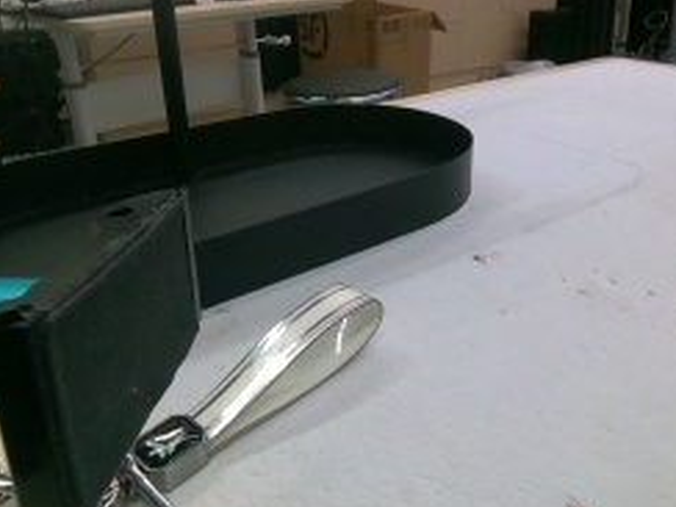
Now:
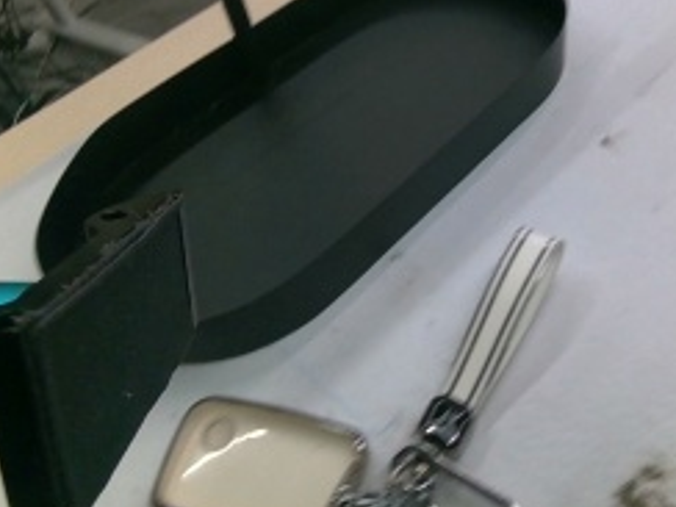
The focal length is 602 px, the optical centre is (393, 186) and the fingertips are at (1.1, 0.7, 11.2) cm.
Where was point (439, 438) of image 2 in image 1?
[153, 455]
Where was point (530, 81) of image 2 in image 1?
[411, 189]
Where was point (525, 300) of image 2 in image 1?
[310, 345]
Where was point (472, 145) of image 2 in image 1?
[335, 228]
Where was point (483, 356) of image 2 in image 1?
[246, 389]
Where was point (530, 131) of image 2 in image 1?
[409, 241]
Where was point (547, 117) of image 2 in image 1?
[430, 234]
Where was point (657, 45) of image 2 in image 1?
[558, 202]
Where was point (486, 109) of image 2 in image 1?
[354, 193]
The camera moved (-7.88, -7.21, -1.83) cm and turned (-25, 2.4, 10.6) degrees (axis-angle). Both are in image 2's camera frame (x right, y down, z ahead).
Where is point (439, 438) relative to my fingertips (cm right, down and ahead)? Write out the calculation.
In image 1: (153, 455)
Lens distortion: small
Corrected for the turn = (153, 455) rotated by (25, -2.4, -10.6) degrees = (175, 217)
Disparity in x = 175 - 439 = -264 px
Pixels from centre = 175 - 393 = -218 px
Depth = (focal length · move right - pixels from centre · move ahead) / disparity = (602 · (-7.88) - (-218) · (-1.83)) / (-264) = (-4743.76 - 398.94) / (-264) = -5142.7 / (-264) = 19.5 cm
Right of the camera = (x - centre x) · depth / focal length = (439 - 393) · 19.5 / 602 = 1.5 cm
Down from the camera = (y - centre y) · depth / focal length = (438 - 186) · 19.5 / 602 = 8.2 cm
Offset = (right, down, depth) - fingertips = (1.5, 8.2, 19.5) - (1.1, 0.7, 11.2) = (0.4, 7.5, 8.3) cm
Would the fingertips close on that exact spot? no
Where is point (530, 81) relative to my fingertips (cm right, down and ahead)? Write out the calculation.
In image 1: (411, 189)
Lens distortion: small
Corrected for the turn = (411, 189) rotated by (25, -2.4, -10.6) degrees = (360, -91)
Disparity in y = -91 - 81 = -172 px
Pixels from centre = -91 - 186 = -277 px
Depth = (focal length · move down - pixels from centre · move ahead) / disparity = (602 · (-7.21) - (-277) · (-1.83)) / (-172) = (-4340.42 - 506.91) / (-172) = -4847.33 / (-172) = 28.2 cm
Right of the camera = (x - centre x) · depth / focal length = (530 - 393) · 28.2 / 602 = 6.4 cm
Down from the camera = (y - centre y) · depth / focal length = (81 - 186) · 28.2 / 602 = -4.9 cm
Offset = (right, down, depth) - fingertips = (6.4, -4.9, 28.2) - (1.1, 0.7, 11.2) = (5.3, -5.6, 17.0) cm
Would the fingertips close on that exact spot? no
